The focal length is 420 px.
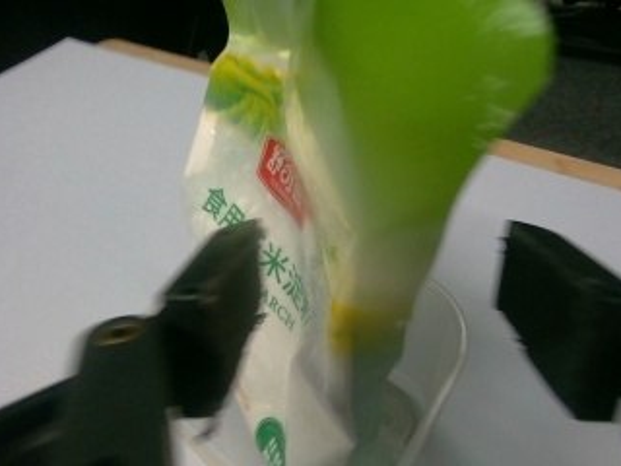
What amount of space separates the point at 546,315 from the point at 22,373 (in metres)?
0.296

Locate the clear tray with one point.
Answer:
(437, 358)

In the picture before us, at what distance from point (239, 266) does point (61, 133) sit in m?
0.444

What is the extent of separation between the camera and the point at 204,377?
0.247ft

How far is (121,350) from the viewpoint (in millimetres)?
64

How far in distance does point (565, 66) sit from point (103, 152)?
1555 millimetres

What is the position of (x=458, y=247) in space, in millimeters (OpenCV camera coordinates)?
(95, 9, 263)

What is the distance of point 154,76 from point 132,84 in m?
0.025

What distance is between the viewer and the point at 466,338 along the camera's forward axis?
0.731 feet

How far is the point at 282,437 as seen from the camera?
0.141 m

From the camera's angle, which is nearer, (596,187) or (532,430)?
(532,430)

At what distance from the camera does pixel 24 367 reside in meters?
0.268

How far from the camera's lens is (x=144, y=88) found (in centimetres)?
47.6

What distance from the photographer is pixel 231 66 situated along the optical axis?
0.150 meters

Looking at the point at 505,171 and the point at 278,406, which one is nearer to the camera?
the point at 278,406

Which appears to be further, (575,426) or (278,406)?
(575,426)

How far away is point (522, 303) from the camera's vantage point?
0.088m

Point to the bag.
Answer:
(317, 224)

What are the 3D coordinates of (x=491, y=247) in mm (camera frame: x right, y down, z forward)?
(114, 9, 258)
